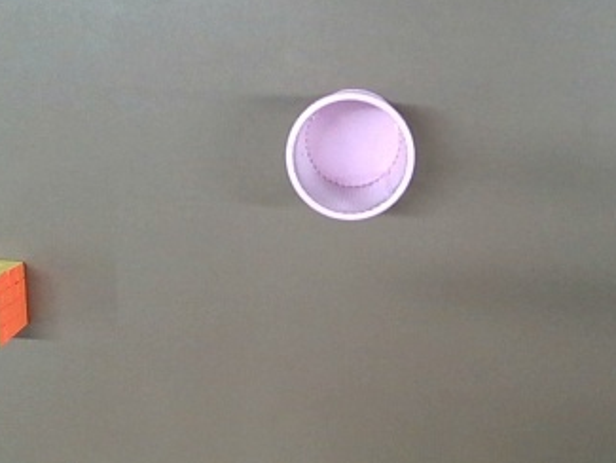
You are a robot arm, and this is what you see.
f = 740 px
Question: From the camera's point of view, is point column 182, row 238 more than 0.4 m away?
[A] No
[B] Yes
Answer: B

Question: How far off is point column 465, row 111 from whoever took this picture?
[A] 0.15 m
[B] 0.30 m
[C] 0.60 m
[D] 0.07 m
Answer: C

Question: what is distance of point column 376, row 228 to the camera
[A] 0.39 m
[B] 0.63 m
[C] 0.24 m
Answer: B

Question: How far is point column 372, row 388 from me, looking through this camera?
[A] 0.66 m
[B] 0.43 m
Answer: A

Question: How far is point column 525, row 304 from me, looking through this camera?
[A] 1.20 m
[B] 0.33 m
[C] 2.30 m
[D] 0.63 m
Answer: D

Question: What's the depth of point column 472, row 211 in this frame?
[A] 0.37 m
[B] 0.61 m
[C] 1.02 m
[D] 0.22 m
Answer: B

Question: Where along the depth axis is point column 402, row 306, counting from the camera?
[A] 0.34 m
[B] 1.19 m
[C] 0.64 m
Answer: C

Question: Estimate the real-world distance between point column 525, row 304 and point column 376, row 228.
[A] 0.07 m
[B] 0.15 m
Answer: B

